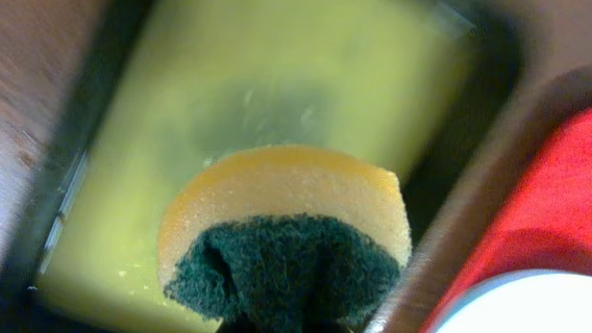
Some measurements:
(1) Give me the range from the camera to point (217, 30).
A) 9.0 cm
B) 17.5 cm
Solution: B
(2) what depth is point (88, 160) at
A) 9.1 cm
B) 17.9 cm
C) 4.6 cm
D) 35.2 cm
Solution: B
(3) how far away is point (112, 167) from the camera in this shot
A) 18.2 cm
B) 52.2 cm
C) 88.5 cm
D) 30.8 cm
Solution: A
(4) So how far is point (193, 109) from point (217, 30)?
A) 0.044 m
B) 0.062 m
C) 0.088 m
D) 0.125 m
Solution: A
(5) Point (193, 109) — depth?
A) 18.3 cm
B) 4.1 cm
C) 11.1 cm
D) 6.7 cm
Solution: A
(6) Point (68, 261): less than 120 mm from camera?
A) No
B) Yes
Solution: A
